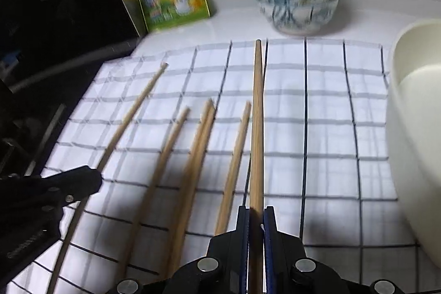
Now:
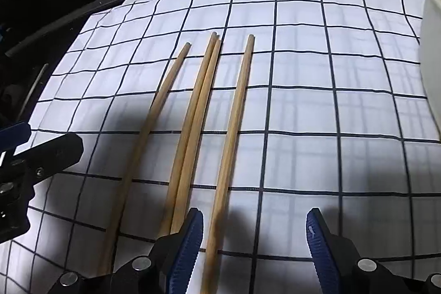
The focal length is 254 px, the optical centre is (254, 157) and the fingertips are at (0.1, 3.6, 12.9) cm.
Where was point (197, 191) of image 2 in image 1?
[189, 238]
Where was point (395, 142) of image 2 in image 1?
[353, 202]
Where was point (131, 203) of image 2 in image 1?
[139, 244]
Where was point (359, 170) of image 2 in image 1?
[319, 226]
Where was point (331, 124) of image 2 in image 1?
[299, 187]
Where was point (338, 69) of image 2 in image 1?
[312, 136]
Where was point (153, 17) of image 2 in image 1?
[159, 76]
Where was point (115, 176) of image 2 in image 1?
[127, 220]
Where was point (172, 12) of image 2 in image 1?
[175, 73]
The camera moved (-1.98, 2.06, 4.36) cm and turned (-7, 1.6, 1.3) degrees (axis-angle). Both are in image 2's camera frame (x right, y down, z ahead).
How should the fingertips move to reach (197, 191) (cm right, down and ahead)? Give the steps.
In image 1: (189, 238)
Lens distortion: too large to triangulate
Estimated depth ≈ 15.3 cm
Right of the camera = (x − centre x) × depth ÷ focal length = (197 − 254) × 15.3 ÷ 254 = -3.4 cm
Down from the camera = (y − centre y) × depth ÷ focal length = (191 − 157) × 15.3 ÷ 254 = 2.0 cm
From the fingertips = (right, down, depth) − fingertips = (-3.4, 2.0, 15.3) − (0.1, 3.6, 12.9) = (-3.5, -1.6, 2.4) cm
Between the fingers? no
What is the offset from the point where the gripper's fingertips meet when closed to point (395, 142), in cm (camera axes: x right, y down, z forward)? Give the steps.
In image 1: (353, 202)
Lens distortion: too large to triangulate
Estimated depth ≈ 15.0 cm
Right of the camera ≈ 9.4 cm
Down from the camera ≈ -1.0 cm
From the fingertips = (right, down, depth) − fingertips = (9.4, -1.0, 15.0) − (0.1, 3.6, 12.9) = (9.3, -4.6, 2.1) cm
Between the fingers? no
